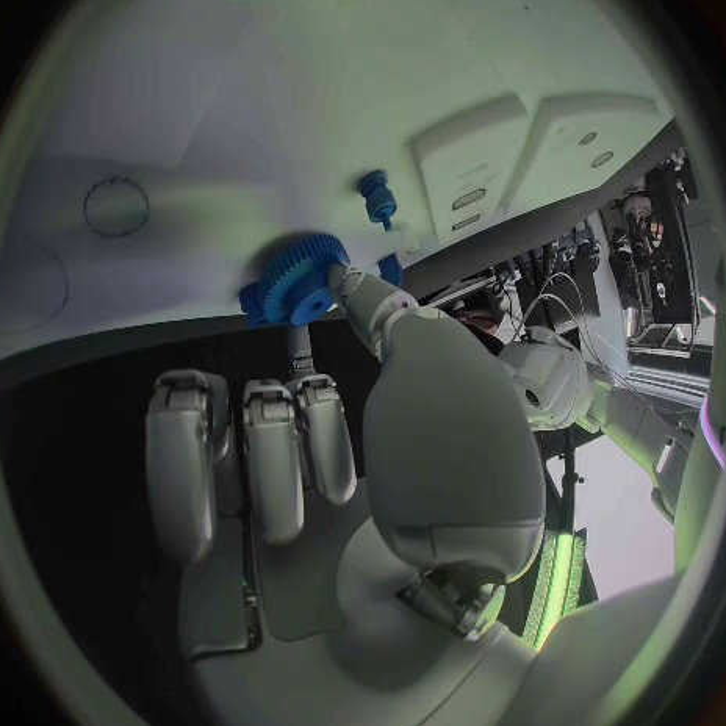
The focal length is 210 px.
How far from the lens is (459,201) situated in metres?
0.110

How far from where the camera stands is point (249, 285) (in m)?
0.124

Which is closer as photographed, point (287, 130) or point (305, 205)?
point (287, 130)

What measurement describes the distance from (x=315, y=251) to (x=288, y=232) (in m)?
0.016

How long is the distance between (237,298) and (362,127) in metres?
0.121

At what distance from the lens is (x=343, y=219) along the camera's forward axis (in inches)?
4.16

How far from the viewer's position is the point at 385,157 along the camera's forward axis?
0.235 feet

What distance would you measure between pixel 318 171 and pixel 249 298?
0.280 ft

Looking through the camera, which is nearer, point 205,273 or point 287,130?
point 287,130

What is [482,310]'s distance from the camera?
1.697 meters

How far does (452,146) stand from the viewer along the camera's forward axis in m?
0.065

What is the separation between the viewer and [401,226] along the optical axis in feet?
0.453

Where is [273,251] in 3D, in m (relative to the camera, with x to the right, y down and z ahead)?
(-0.049, -0.049, 0.104)

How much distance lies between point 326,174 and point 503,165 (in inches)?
3.80

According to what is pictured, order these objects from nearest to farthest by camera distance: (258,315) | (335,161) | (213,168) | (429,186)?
(213,168) → (335,161) → (429,186) → (258,315)

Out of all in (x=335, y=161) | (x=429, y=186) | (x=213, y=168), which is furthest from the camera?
(x=429, y=186)

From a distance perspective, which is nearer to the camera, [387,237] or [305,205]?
[305,205]

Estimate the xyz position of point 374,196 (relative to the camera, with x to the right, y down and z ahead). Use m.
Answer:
(0.006, -0.059, 0.083)

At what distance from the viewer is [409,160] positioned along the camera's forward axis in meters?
0.077

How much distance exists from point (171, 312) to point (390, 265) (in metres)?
0.178

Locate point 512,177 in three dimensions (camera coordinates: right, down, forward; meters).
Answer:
(0.097, -0.095, 0.097)

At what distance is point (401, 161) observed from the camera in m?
0.077

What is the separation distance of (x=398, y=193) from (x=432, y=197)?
0.065 ft
